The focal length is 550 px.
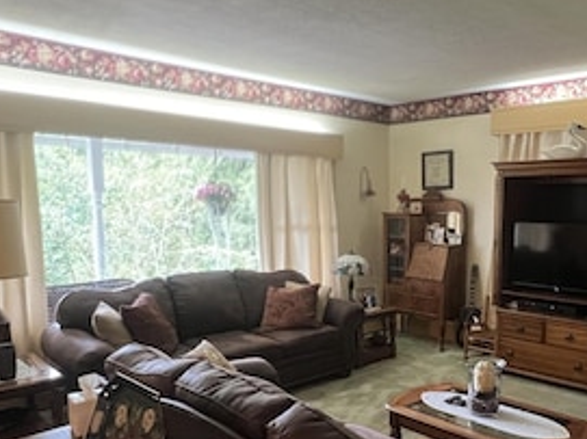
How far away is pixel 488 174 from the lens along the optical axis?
5006mm

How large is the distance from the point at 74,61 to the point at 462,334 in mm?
3845

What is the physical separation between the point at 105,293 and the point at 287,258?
1681 millimetres

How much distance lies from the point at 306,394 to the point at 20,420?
1.74 m

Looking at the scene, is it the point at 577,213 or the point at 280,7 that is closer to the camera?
the point at 280,7

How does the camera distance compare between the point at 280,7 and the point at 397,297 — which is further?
the point at 397,297

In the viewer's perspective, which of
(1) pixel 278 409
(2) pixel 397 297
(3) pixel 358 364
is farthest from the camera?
(2) pixel 397 297

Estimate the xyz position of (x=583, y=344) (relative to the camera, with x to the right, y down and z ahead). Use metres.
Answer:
(2.19, 0.94, 3.65)

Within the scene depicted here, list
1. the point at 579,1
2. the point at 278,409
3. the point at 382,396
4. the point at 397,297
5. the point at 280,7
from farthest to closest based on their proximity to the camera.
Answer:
the point at 397,297, the point at 382,396, the point at 280,7, the point at 579,1, the point at 278,409

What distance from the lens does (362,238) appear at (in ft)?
19.4

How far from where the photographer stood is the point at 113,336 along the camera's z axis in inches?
144

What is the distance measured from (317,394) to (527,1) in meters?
2.96

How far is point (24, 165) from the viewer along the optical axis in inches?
161

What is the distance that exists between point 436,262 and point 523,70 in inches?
77.2

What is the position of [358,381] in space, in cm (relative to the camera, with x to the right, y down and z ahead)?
(56, 132, 428)

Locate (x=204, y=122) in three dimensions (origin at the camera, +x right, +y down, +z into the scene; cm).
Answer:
(-62, -74, 471)

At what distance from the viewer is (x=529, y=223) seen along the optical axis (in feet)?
14.0

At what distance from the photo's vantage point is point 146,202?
15.8ft

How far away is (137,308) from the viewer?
3.83 m

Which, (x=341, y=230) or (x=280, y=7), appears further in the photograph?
(x=341, y=230)

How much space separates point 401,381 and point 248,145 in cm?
237

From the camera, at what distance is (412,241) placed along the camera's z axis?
18.1 feet

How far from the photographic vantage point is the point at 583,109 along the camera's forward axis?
13.6ft
